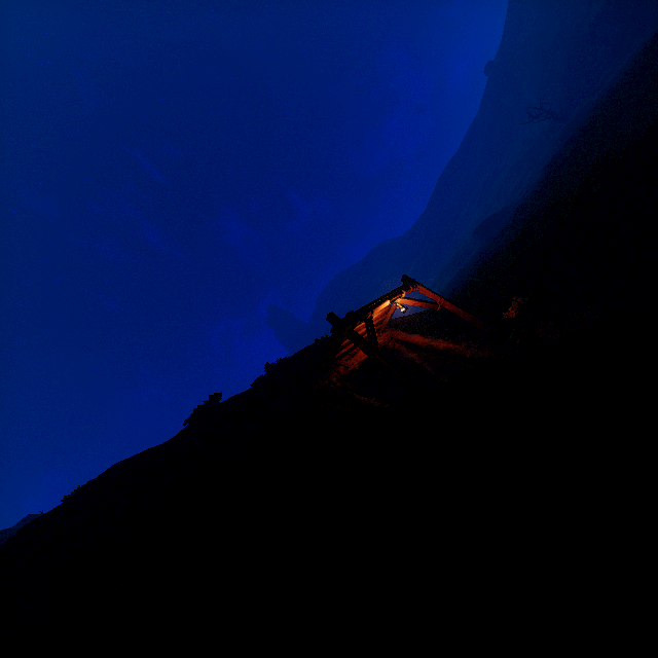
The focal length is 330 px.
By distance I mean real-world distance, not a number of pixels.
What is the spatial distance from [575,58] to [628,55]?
12.6 metres

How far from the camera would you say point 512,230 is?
28.1 meters

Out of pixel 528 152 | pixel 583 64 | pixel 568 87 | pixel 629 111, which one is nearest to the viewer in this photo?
pixel 629 111

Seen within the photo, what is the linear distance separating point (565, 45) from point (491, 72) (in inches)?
1364

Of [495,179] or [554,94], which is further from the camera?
[495,179]

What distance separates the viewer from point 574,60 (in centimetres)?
4672

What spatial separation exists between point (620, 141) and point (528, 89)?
6028 cm

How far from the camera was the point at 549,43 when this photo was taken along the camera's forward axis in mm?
54219

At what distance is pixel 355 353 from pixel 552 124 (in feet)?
206

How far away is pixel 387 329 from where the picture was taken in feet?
43.7

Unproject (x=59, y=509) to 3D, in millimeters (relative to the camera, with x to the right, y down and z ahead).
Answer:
(-7255, 4850, 8844)

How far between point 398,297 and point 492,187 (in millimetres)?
77921

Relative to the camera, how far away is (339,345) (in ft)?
31.9

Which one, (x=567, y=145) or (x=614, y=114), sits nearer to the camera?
(x=614, y=114)

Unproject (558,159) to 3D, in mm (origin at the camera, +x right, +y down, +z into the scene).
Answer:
(21182, -15591, 30328)

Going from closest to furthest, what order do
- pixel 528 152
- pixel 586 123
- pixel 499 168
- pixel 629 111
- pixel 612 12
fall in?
pixel 629 111
pixel 586 123
pixel 612 12
pixel 528 152
pixel 499 168

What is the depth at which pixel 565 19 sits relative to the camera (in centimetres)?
5069

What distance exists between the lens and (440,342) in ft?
40.2

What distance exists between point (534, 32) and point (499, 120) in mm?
19565

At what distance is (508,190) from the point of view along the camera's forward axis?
6122 cm

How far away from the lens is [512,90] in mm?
70062

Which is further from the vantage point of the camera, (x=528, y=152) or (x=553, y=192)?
(x=528, y=152)

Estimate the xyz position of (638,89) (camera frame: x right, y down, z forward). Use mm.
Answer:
(18196, -14032, 19312)
